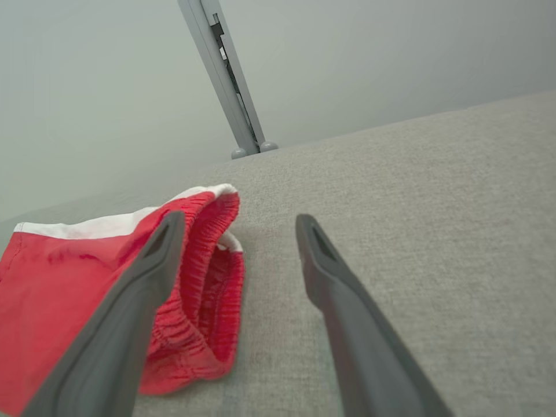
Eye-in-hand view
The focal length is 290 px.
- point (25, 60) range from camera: 52.9 centimetres
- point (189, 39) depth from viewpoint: 50.8 centimetres
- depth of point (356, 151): 28.7 centimetres
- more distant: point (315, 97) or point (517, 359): Point (315, 97)
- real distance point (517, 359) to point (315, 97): 52.7 centimetres
